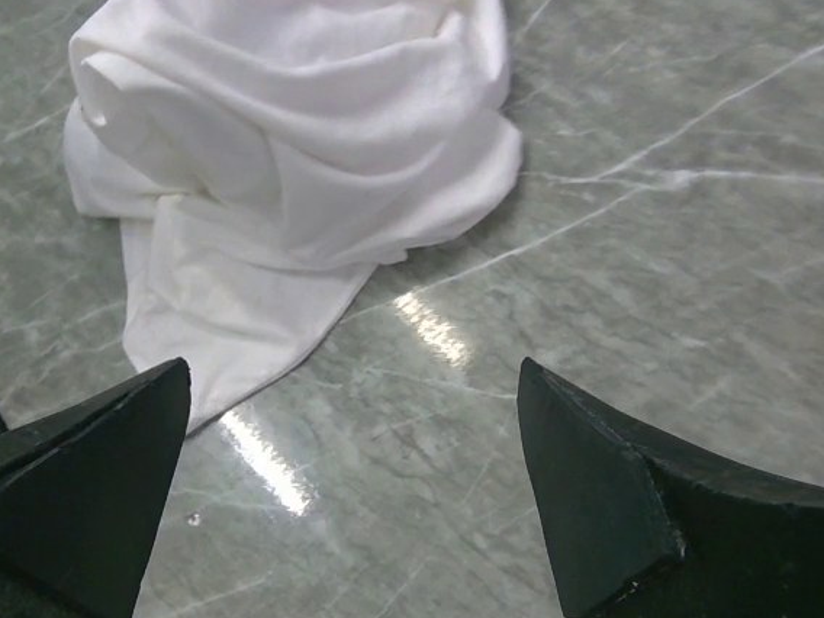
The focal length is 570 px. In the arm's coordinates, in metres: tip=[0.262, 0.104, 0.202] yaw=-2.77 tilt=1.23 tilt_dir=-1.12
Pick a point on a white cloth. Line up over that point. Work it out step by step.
White cloth: pixel (283, 122)
Where the gripper would land: (439, 448)
Offset right in the picture: about -0.053 m
Offset up in the picture: about 0.138 m
Picture right, in the arm's axes = (cos(yaw), sin(yaw)) = (cos(-2.77), sin(-2.77)) = (-0.932, -0.363)
Picture up, in the arm's axes = (-sin(yaw), cos(yaw)) = (0.363, -0.932)
Move = offset right * picture right + offset up * picture up = -0.053 * (-0.932, -0.363) + 0.138 * (0.363, -0.932) = (0.099, -0.109) m
New position = tip + move = (0.262, 0.104) + (0.099, -0.109) = (0.361, -0.005) m
Distance to move = sqrt(0.099^2 + (-0.109)^2) = 0.147 m
Lined up before the move (within 0.02 m)? 0.147 >= 0.02, so no
